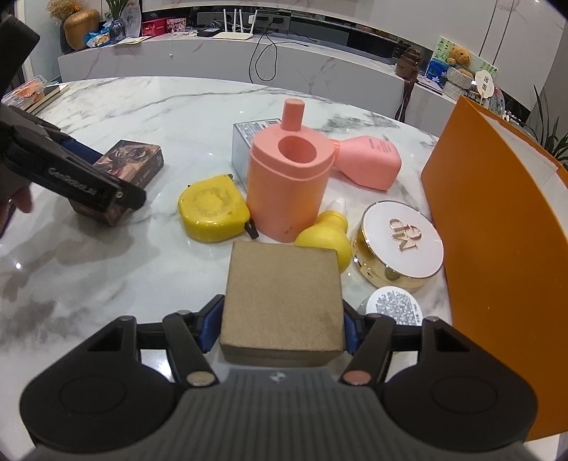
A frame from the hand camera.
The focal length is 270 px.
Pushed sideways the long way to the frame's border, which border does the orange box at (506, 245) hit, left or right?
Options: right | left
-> left
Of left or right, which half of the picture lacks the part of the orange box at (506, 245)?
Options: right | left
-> left
